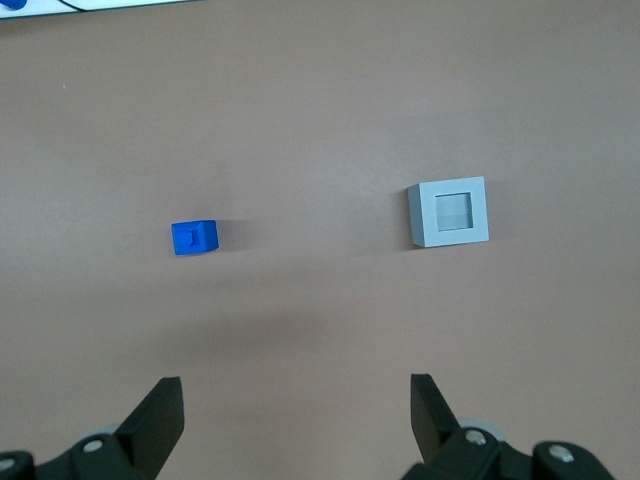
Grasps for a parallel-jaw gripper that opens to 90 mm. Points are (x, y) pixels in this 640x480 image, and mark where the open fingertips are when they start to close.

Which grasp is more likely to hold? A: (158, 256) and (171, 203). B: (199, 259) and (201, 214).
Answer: B

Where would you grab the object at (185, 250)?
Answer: [[170, 242], [221, 235]]

